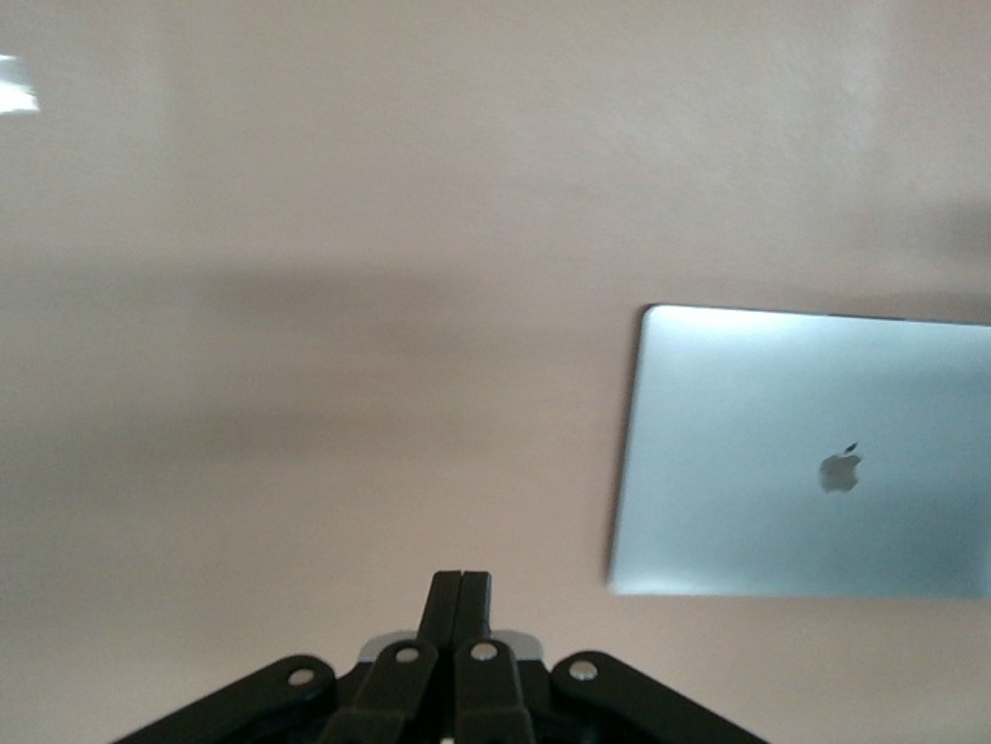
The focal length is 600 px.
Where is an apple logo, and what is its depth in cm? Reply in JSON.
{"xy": [838, 471], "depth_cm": 42.3}
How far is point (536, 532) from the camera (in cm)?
42.8
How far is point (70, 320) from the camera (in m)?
0.370
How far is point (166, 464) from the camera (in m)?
0.399
